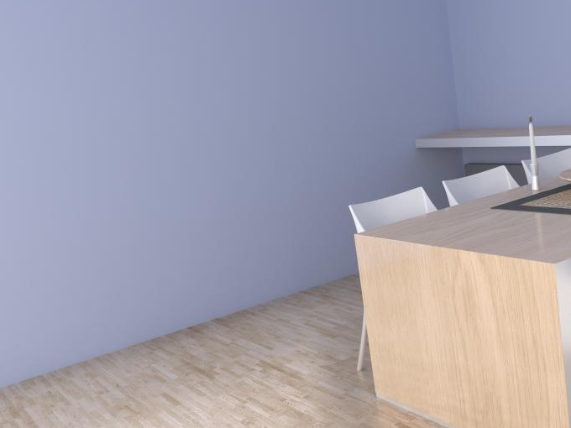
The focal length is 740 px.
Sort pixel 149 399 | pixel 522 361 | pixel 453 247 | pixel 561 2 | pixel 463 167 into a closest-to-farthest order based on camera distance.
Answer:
pixel 522 361 < pixel 453 247 < pixel 149 399 < pixel 561 2 < pixel 463 167

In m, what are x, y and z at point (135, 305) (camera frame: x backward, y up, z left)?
(-4.39, -0.53, 0.88)

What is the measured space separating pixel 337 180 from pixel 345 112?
0.47 meters

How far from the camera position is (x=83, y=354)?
4.24m

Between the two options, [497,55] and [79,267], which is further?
[497,55]

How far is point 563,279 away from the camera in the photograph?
7.32 ft

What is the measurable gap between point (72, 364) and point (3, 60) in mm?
1690

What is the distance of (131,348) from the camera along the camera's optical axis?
433cm

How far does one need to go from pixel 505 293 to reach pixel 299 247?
263 cm

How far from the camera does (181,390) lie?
358cm

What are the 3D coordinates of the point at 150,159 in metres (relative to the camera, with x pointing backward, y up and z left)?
(-4.38, 0.32, 0.79)

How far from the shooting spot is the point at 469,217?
3.03m

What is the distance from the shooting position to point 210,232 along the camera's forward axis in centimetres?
461

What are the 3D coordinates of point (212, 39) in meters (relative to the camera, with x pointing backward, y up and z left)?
(-4.53, 1.06, 0.44)

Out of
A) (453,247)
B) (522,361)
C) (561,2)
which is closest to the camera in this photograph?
(522,361)

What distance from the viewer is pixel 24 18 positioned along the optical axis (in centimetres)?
396

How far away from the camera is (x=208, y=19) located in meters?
4.51

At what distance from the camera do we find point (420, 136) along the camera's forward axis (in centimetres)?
545

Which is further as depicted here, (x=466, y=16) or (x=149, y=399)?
(x=466, y=16)

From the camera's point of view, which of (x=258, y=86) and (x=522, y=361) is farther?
(x=258, y=86)

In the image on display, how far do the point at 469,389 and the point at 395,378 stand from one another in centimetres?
43

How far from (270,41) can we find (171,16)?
26.6 inches

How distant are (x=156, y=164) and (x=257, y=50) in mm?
985
